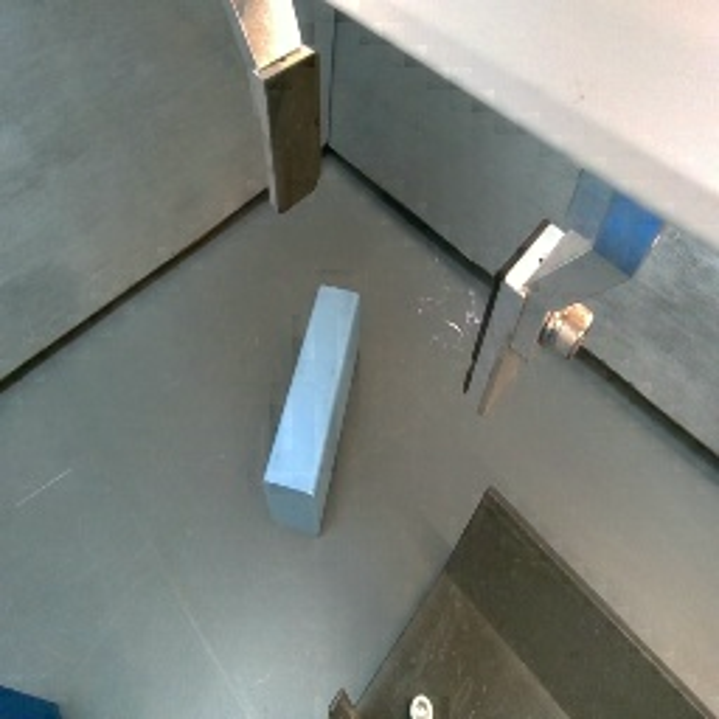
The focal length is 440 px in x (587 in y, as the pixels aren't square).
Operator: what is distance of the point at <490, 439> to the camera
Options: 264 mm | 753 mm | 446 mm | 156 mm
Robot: 264 mm
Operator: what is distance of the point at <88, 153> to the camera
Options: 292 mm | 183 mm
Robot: 292 mm
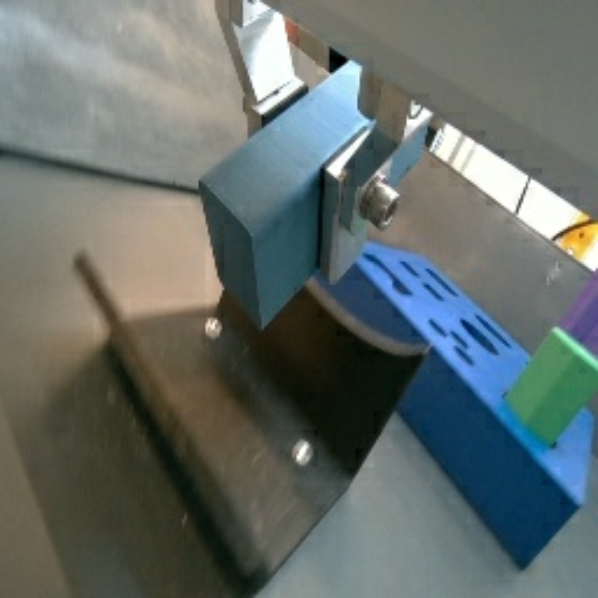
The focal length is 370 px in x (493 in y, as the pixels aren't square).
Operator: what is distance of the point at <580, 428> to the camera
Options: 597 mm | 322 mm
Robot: 322 mm
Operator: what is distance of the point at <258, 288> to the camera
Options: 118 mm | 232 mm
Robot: 118 mm
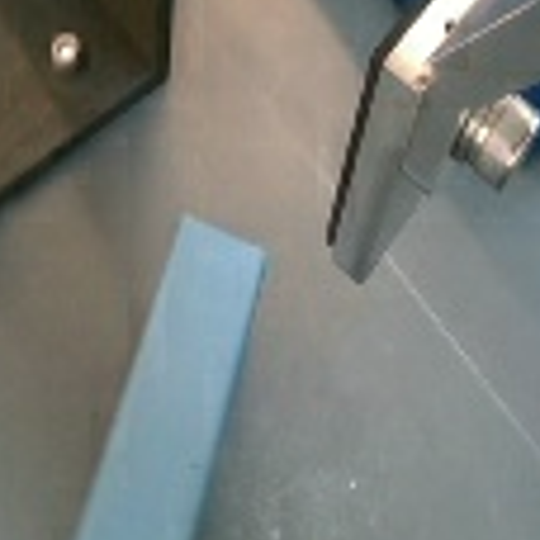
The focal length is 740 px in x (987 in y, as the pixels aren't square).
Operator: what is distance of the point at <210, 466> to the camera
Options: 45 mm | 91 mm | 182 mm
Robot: 182 mm
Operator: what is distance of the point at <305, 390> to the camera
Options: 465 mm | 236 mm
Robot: 236 mm
